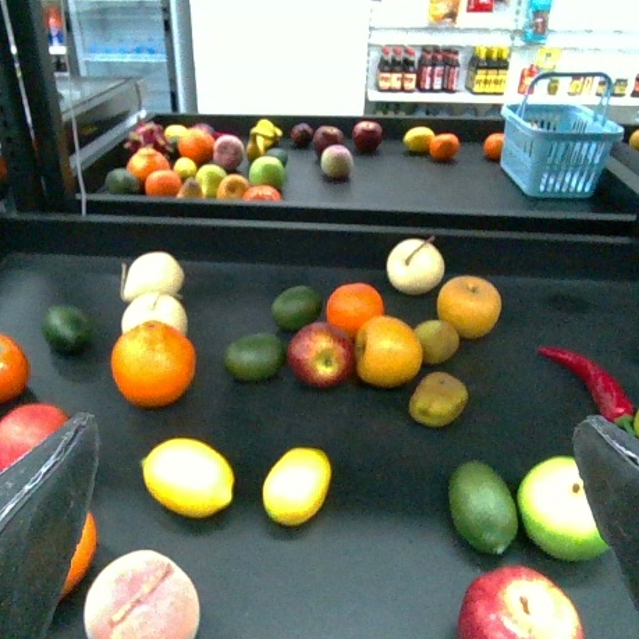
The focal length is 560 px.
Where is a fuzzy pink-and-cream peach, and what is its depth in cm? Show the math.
Location: (141, 599)
Edges: (87, 594), (196, 594)
Size in pixels = 196 − 87 = 109 px
Physical size ≈ 7.8 cm
Distance = focal length × physical size / size in pixels = 560 × 7.8 / 109 = 40.1 cm
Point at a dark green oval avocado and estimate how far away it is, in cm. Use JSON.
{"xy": [482, 506], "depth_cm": 48.6}
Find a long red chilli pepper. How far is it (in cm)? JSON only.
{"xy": [586, 377], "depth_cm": 69.3}
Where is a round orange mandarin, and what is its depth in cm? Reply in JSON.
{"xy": [155, 365], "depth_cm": 62.3}
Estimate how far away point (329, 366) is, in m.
0.661
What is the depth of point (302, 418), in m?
0.654
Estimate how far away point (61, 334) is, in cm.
73.4
